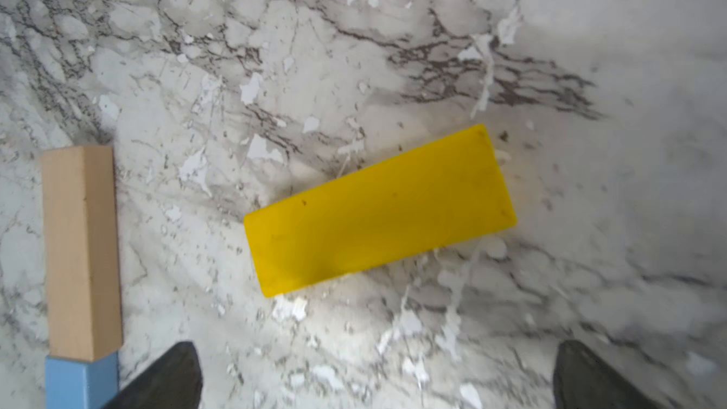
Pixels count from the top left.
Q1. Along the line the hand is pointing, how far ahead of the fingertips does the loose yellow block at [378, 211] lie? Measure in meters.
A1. 0.037

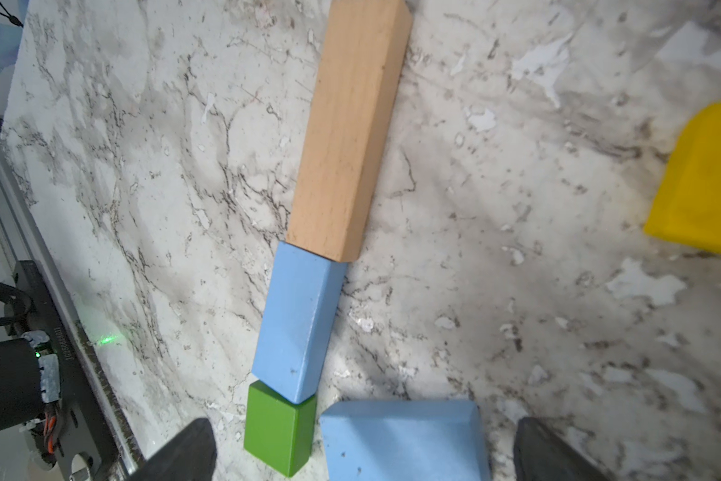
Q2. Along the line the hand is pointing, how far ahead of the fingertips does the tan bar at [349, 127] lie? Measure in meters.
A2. 0.062

